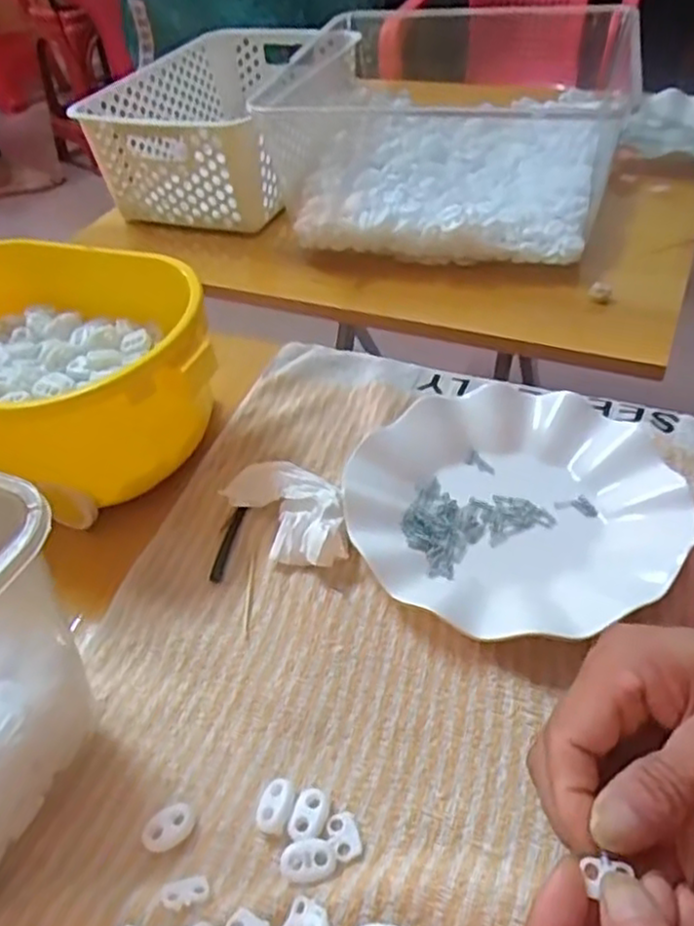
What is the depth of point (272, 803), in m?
0.299
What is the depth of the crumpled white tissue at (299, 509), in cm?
41.0
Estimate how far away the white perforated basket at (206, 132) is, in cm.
77.3
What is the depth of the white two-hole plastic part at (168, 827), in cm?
30.1
